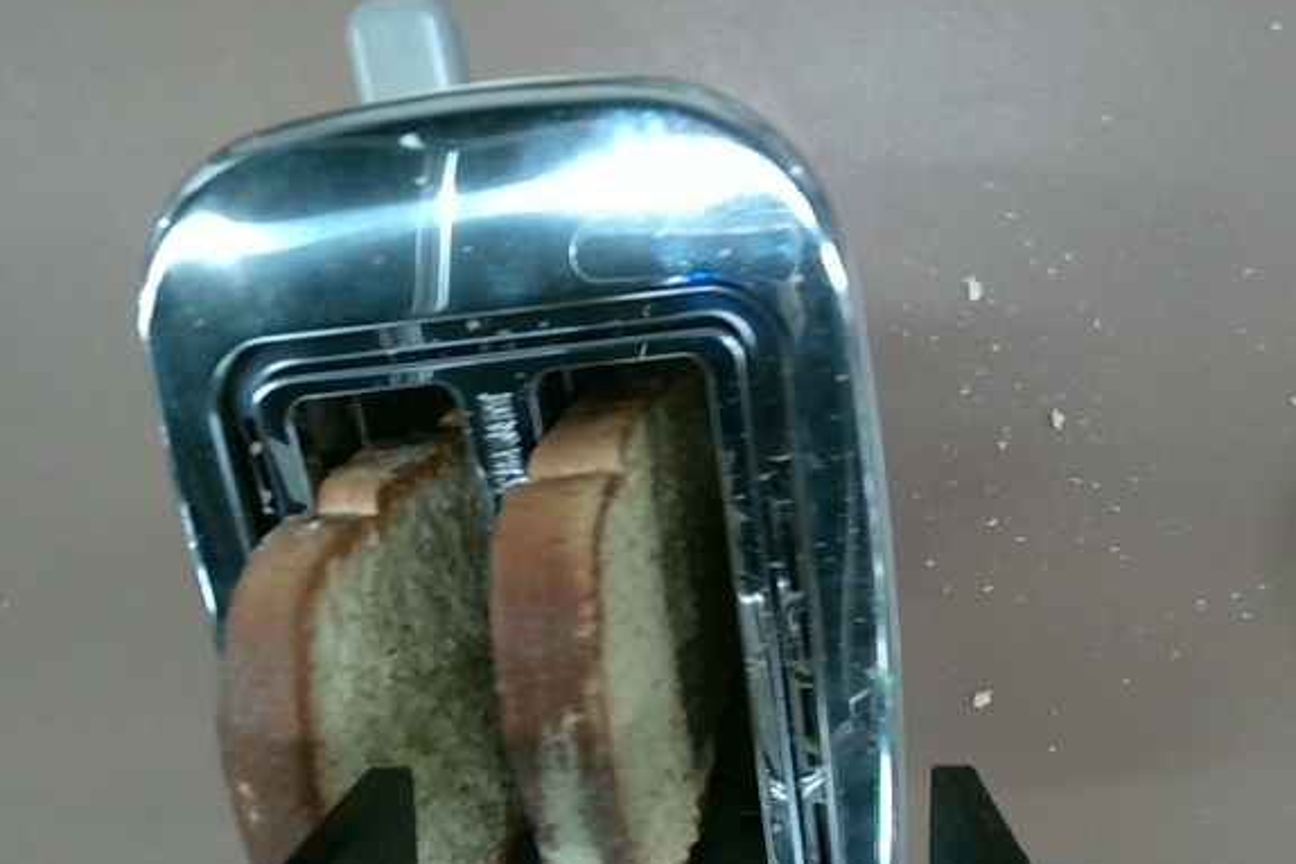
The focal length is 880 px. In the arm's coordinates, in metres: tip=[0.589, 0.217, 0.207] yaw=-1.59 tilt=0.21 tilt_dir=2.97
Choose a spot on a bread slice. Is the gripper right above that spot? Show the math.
Bread slice: pixel (615, 612)
Spot straight below the gripper: (680, 742)
Gap right in the image ≈ -0.010 m
Gap up in the image ≈ 0.034 m
Image right, in the arm's axes = (cos(yaw), sin(yaw)) = (cos(-1.59), sin(-1.59)) = (-0.019, -1.000)
Image up, in the arm's axes = (-sin(yaw), cos(yaw)) = (1.000, -0.019)
Move = gap right · image right + gap up · image up = -0.010 · (-0.019, -1.000) + 0.034 · (1.000, -0.019) = (0.034, 0.009) m
New position = tip + move = (0.589, 0.217) + (0.034, 0.009) = (0.623, 0.226) m
Distance to move = √(0.034² + 0.009²) = 0.035 m
Lined up (within 0.02 m)? 0.035 ≥ 0.02, so no
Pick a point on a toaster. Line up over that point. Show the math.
Toaster: pixel (439, 247)
Spot straight below the gripper: (680, 742)
Gap right in the image ≈ -0.045 m
Gap up in the image ≈ 0.097 m
Image right, in the arm's axes = (cos(yaw), sin(yaw)) = (cos(-1.59), sin(-1.59)) = (-0.019, -1.000)
Image up, in the arm's axes = (-sin(yaw), cos(yaw)) = (1.000, -0.019)
Move = gap right · image right + gap up · image up = -0.045 · (-0.019, -1.000) + 0.097 · (1.000, -0.019) = (0.098, 0.043) m
New position = tip + move = (0.589, 0.217) + (0.098, 0.043) = (0.687, 0.260) m
Distance to move = √(0.098² + 0.043²) = 0.107 m
Already lined up (within 0.02 m)? 0.107 ≥ 0.02, so no
